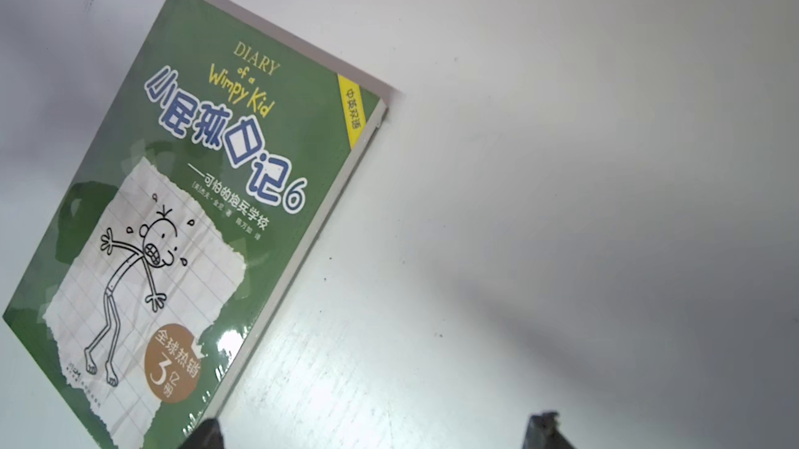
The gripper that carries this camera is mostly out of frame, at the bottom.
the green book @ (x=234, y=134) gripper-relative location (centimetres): left by 7.0, up by 2.5, forward by 14.1
